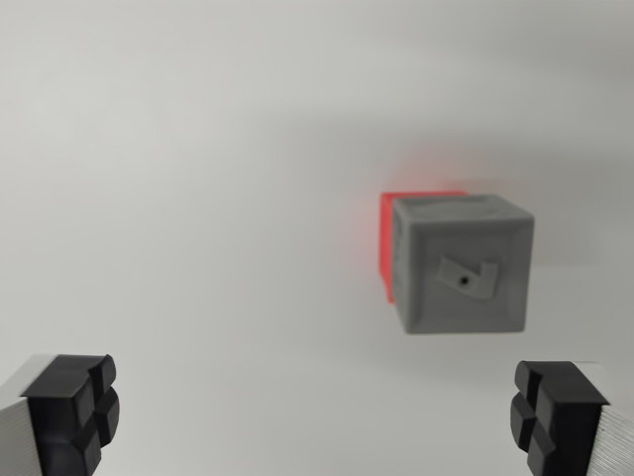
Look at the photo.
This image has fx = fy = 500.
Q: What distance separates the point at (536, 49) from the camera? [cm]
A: 29.7
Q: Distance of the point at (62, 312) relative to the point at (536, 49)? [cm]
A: 34.3
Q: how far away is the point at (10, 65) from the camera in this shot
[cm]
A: 29.8
